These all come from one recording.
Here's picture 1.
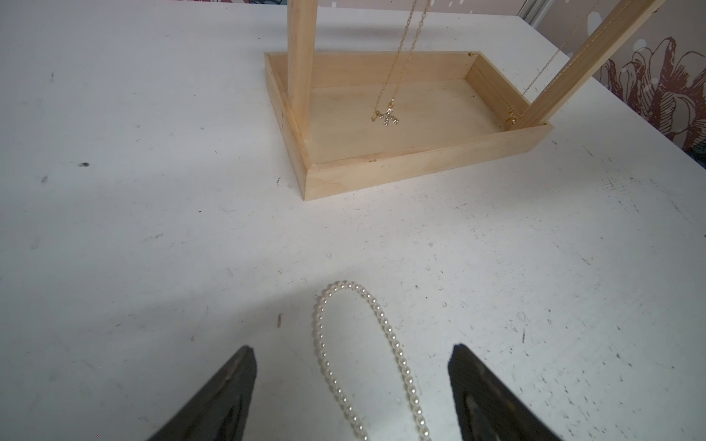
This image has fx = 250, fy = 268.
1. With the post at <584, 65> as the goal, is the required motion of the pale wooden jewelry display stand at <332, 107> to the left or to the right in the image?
right
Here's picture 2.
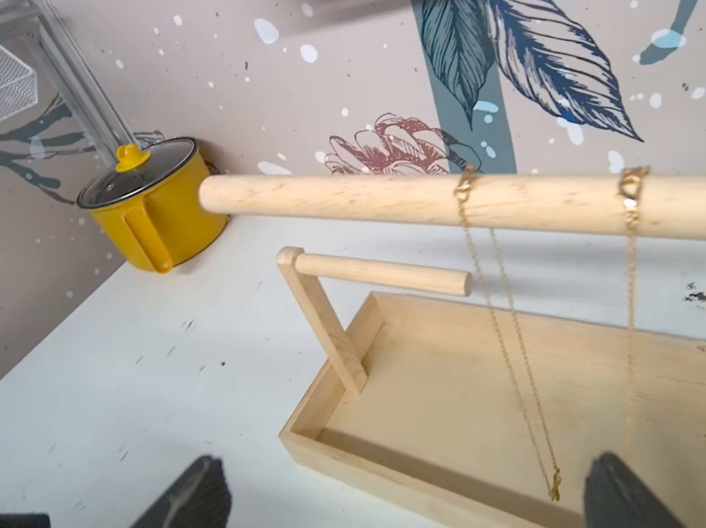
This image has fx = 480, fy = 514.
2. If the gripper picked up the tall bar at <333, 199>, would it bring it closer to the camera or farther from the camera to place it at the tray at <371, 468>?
farther
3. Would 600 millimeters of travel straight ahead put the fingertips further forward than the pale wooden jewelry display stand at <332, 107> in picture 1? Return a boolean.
true
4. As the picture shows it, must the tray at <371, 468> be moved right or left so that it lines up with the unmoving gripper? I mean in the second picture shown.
right
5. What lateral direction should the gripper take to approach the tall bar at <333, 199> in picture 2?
left
